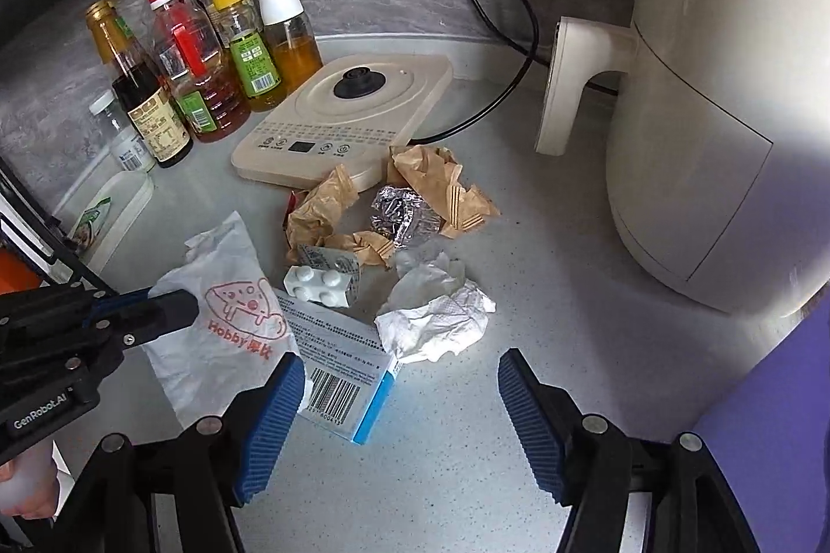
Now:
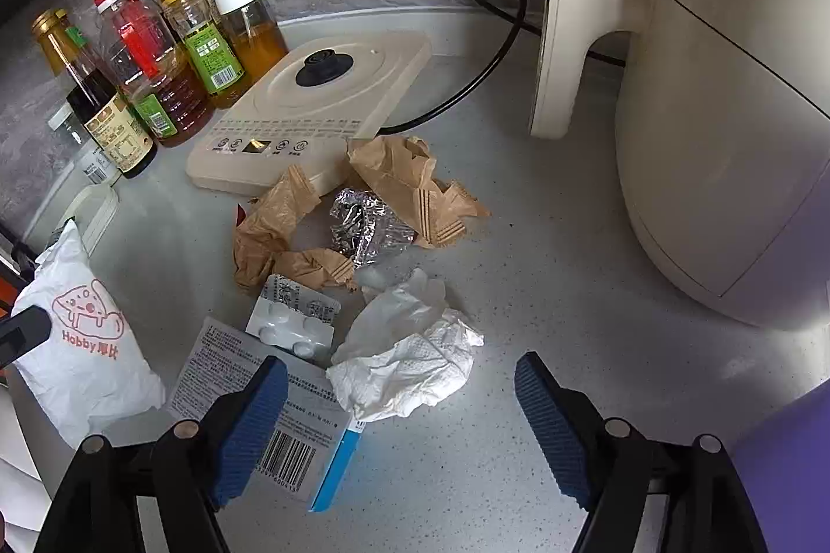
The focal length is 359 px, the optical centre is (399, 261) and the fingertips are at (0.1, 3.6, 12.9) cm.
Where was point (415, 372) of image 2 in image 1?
[444, 324]
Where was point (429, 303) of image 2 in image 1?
[454, 276]
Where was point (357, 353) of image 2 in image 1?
[399, 308]
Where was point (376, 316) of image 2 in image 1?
[412, 283]
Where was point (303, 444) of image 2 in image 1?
[349, 383]
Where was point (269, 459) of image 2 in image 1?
[317, 398]
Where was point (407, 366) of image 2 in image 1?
[438, 319]
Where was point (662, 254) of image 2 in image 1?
[638, 247]
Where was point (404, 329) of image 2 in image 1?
[435, 292]
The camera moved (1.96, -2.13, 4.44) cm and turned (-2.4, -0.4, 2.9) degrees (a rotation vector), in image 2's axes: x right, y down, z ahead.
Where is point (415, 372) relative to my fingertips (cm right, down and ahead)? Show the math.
In image 1: (444, 324)
Lens distortion: small
Corrected for the turn = (444, 324) rotated by (2.4, 0.4, -2.9) degrees = (449, 306)
Parallax in y = 306 − 372 = -66 px
Pixels from centre = 306 − 261 = 45 px
Depth = (focal length × move down − pixels from centre × move ahead) / parallax = (359 × (-2.13) − 45 × 4.44) / (-66) = (-764.67 − 199.8) / (-66) = -964.47 / (-66) = 14.6 cm
Right of the camera ≈ 0.7 cm
Down from the camera ≈ 4.7 cm
From the fingertips = (right, down, depth) − fingertips = (0.7, 4.7, 14.6) − (0.1, 3.6, 12.9) = (0.6, 1.1, 1.7) cm
If I closed now, would that point be between the fingertips? maybe
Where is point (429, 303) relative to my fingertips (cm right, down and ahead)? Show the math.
In image 1: (454, 276)
Lens distortion: small
Corrected for the turn = (454, 276) rotated by (2.4, 0.4, -2.9) degrees = (457, 258)
Parallax in y = 258 − 303 = -45 px
Pixels from centre = 258 − 261 = -3 px
Depth = (focal length × move down − pixels from centre × move ahead) / parallax = (359 × (-2.13) − (-3) × 4.44) / (-45) = (-764.67 − (-13.32)) / (-45) = -751.35 / (-45) = 16.7 cm
Right of the camera = (x − centre x) × depth / focal length = (429 − 399) × 16.7 / 359 = 1.4 cm
Down from the camera = (y − centre y) × depth / focal length = (303 − 261) × 16.7 / 359 = 2.0 cm
From the fingertips = (right, down, depth) − fingertips = (1.4, 2.0, 16.7) − (0.1, 3.6, 12.9) = (1.3, -1.6, 3.8) cm
If I closed now, would that point be between the fingertips? no
